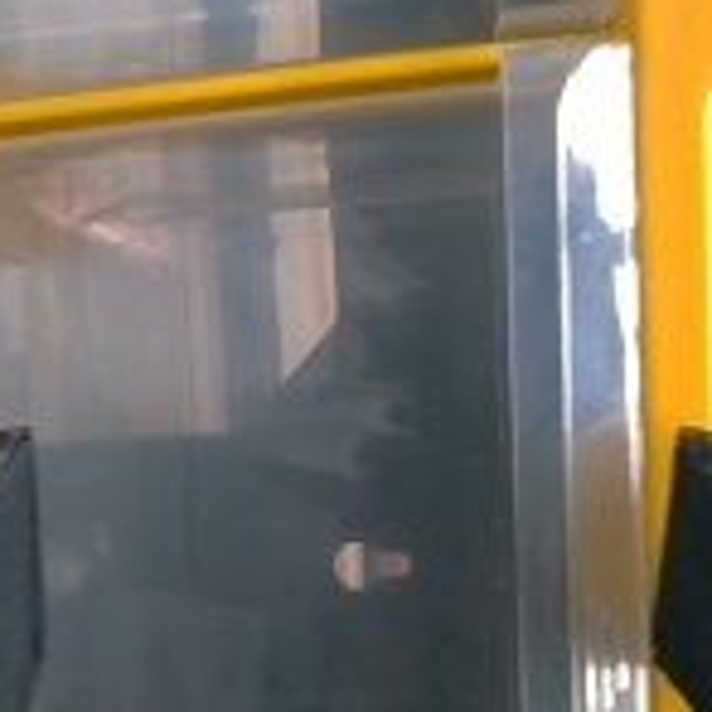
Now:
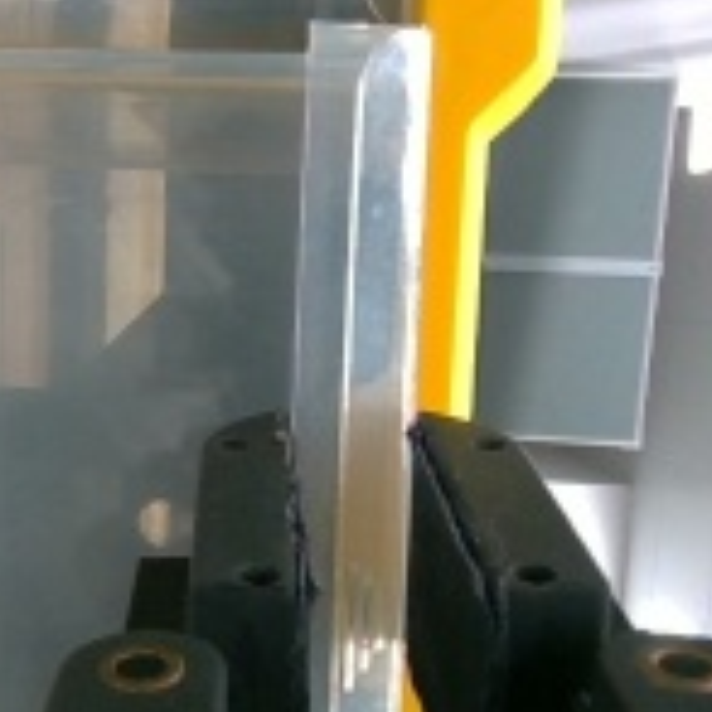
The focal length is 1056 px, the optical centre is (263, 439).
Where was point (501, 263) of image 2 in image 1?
hidden
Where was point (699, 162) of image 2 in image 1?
out of view
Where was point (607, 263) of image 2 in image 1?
out of view
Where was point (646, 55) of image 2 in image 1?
out of view
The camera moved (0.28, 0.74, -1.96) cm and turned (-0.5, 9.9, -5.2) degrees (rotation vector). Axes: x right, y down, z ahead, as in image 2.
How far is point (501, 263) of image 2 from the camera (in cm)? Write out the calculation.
Match in image 1: hidden, so can't triangulate
Depth ≈ 188.4 cm
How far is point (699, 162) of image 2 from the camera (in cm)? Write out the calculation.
Match in image 1: out of view, so can't triangulate
Depth ≈ 229.7 cm
